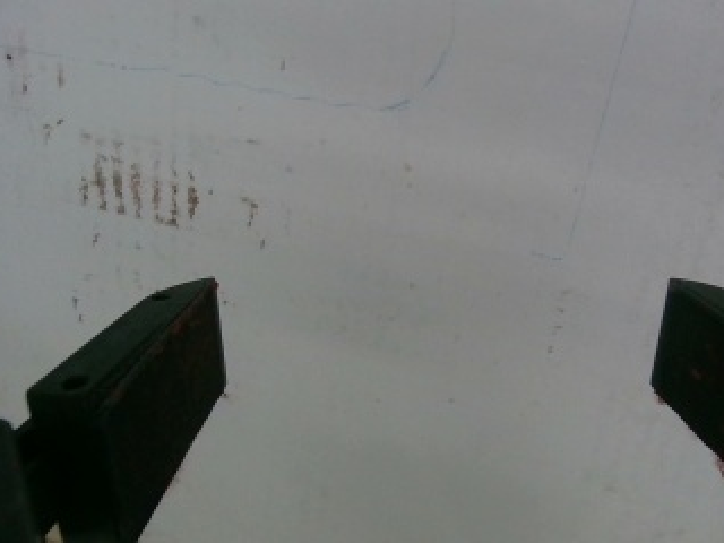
- If I drew a straight line from the spot at (19, 71) to the spot at (485, 209), how long would it be? Report lengths in cm. A rough figure will do. Tell me briefly.
- About 23 centimetres, straight-line.
- The spot at (612, 317) — depth? Report lengths in cm. A rough figure will do. Tell me briefly.
- 20 centimetres or so.
- What's the range from the camera to the spot at (372, 254)? Report lengths in cm. A rough figure will do. Answer in a sentence.
- I'd say 22 centimetres.
- Under 4 centimetres from the camera, the spot at (87, 521)?
- Nope
- Is distance camera to the spot at (605, 53) smaller than 10 centimetres?
- Nope
